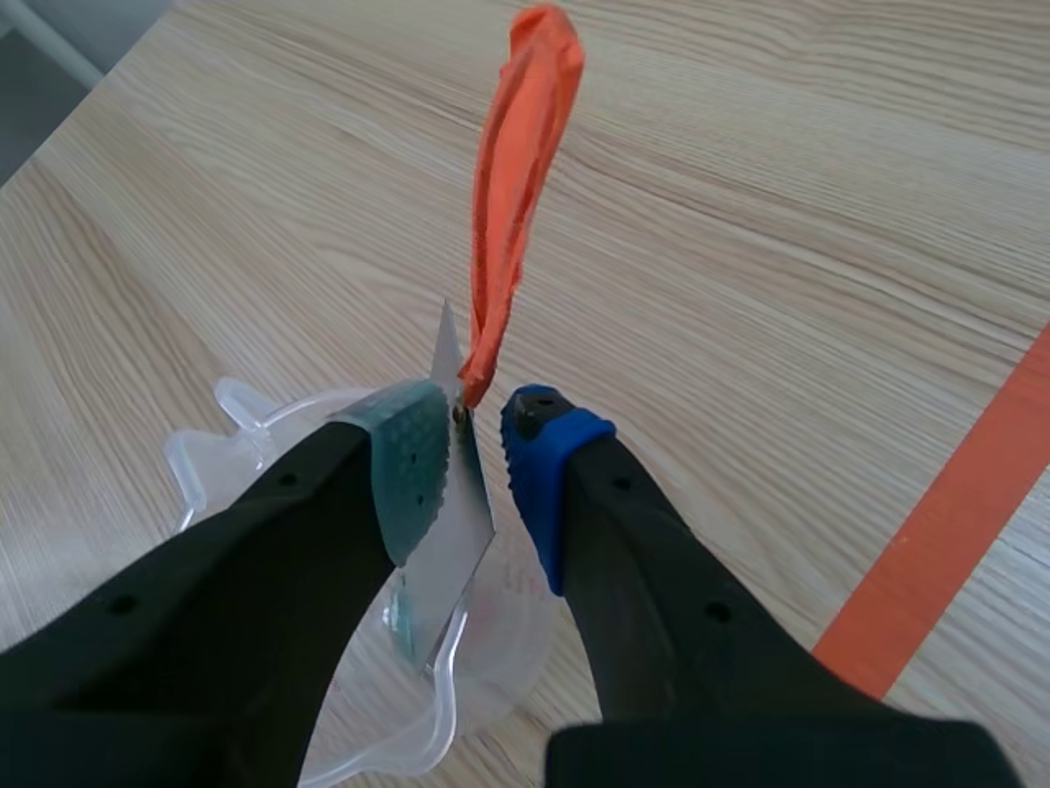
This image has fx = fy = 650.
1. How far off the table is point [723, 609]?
14.1 centimetres.
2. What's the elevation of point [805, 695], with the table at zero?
14.6 centimetres.
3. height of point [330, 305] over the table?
0.0 centimetres.
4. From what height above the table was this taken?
21.2 centimetres.
